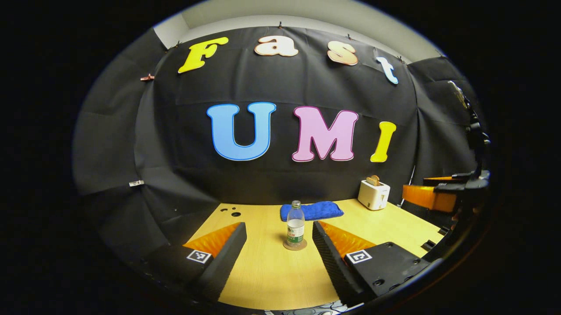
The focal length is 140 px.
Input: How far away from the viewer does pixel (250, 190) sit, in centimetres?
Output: Close to 75.7 cm.
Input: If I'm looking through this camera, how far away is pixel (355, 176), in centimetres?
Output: Approximately 78.1 cm.
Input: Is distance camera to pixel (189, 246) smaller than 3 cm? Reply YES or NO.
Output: NO
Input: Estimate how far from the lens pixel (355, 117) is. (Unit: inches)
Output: Approximately 26.3 in.
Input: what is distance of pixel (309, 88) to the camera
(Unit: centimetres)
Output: Depth: 61.7 cm.
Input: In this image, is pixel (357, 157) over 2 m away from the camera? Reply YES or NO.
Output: NO
